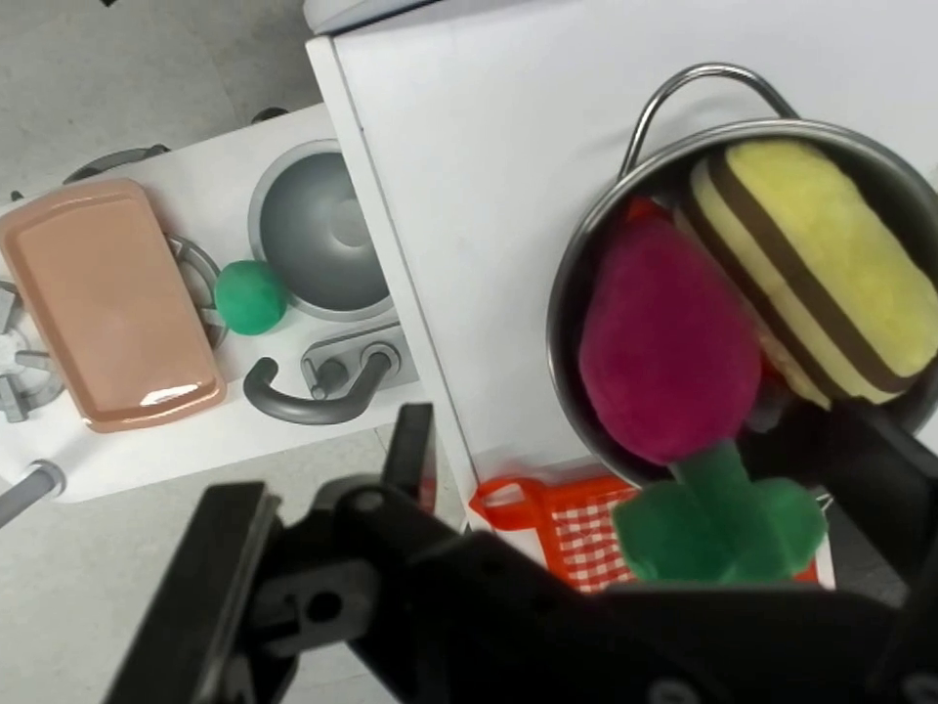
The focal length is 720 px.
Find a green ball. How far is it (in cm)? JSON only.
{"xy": [251, 296], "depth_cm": 62.5}
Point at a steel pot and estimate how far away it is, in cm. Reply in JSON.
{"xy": [898, 192], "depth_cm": 19.8}
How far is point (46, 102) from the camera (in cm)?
108.0
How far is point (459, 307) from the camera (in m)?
0.272
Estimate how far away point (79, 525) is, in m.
1.313
